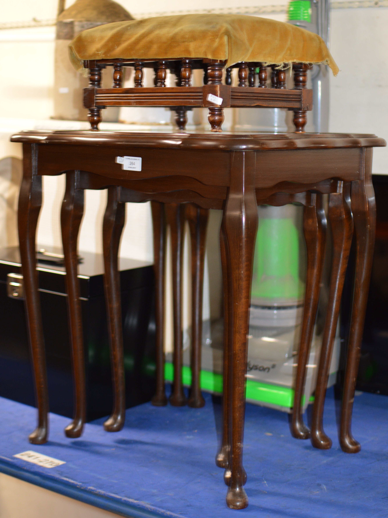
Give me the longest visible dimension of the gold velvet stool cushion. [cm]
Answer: 34 centimetres
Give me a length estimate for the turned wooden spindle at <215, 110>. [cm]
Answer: 9 centimetres
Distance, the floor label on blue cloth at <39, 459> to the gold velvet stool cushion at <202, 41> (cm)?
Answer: 69 centimetres
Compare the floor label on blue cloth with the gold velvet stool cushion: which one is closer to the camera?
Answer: the gold velvet stool cushion
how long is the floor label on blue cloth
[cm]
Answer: 8 centimetres
